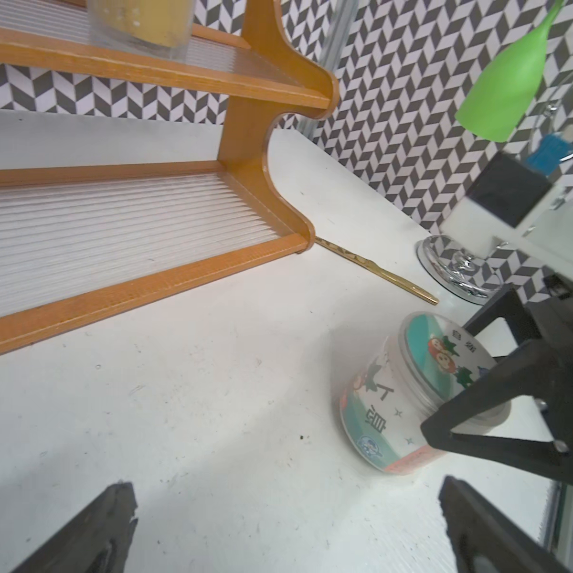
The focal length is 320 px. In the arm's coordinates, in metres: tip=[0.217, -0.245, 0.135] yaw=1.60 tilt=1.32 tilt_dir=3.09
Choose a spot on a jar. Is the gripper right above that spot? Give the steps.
Jar: pixel (393, 397)
Spot straight below the gripper: below the image
Gap right in the image ≈ 0.103 m
Gap up in the image ≈ 0.080 m
Image right, in the arm's axes = (cos(yaw), sin(yaw)) = (cos(1.60), sin(1.60)) = (-0.029, 1.000)
Image up, in the arm's axes = (-sin(yaw), cos(yaw)) = (-1.000, -0.029)
Move = gap right * image right + gap up * image up = 0.103 * (-0.029, 1.000) + 0.080 * (-1.000, -0.029) = (-0.083, 0.101) m
Target = tip + move = (0.217, -0.245) + (-0.083, 0.101) = (0.134, -0.144) m
Length of the move = sqrt((-0.083)^2 + 0.101^2) = 0.131 m
Lined up (within 0.02 m)? 0.131 >= 0.02, so no
